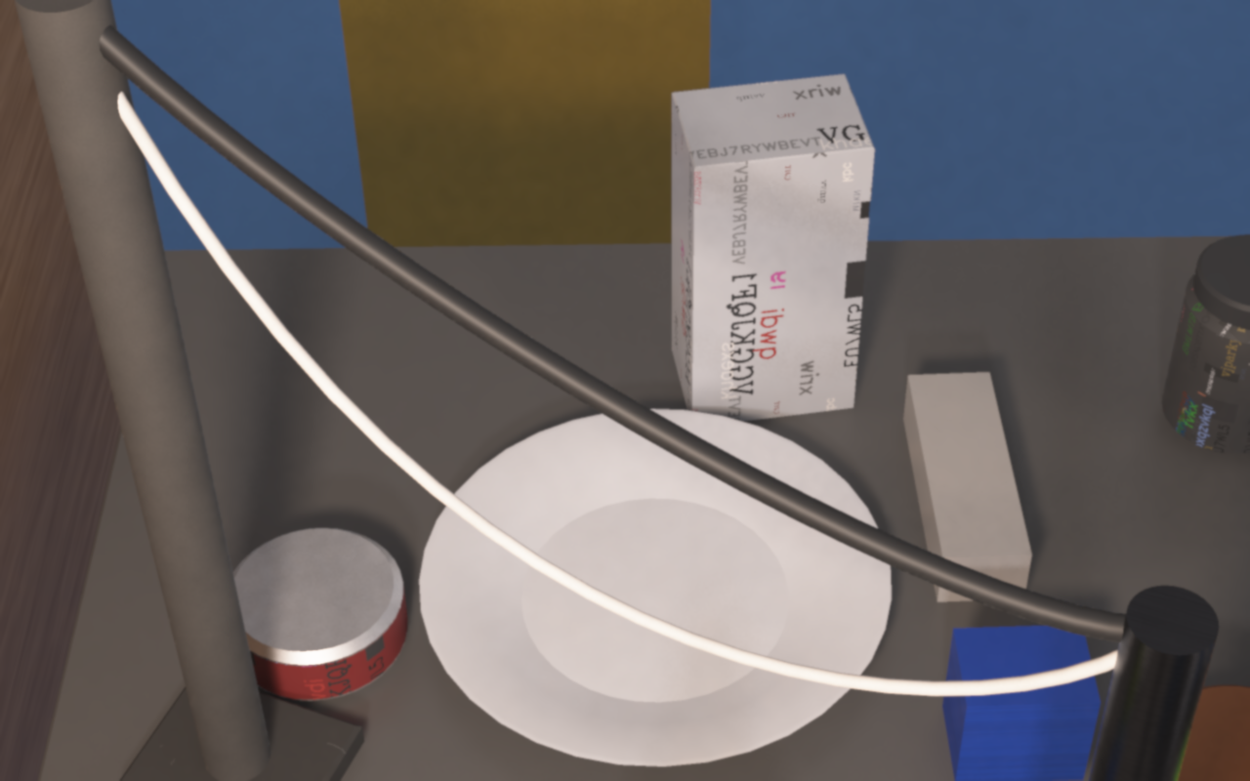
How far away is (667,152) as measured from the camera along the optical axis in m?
2.259

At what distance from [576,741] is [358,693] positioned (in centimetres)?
11.4

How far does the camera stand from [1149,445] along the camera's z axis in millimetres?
1131

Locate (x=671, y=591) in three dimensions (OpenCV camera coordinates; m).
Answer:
(0.023, 0.098, 1.058)

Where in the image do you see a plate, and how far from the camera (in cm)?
(660,568), 106.9 cm

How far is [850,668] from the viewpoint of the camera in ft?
3.289

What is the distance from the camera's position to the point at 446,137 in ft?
7.361

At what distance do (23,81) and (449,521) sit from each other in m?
0.339

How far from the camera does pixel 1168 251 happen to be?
1.243m

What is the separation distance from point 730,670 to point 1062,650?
0.158m

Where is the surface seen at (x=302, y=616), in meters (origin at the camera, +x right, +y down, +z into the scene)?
(-0.151, 0.106, 1.010)

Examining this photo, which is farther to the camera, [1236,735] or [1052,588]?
[1052,588]

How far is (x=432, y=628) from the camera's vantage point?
1.022 meters

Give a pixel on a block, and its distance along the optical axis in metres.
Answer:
[965,476], 1.072 metres

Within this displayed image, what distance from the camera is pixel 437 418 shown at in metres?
1.153

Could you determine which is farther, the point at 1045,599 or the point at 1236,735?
the point at 1236,735

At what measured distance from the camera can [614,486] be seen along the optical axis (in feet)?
3.626

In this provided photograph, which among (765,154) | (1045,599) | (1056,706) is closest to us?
(1045,599)

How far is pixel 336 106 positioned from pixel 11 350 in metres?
1.840
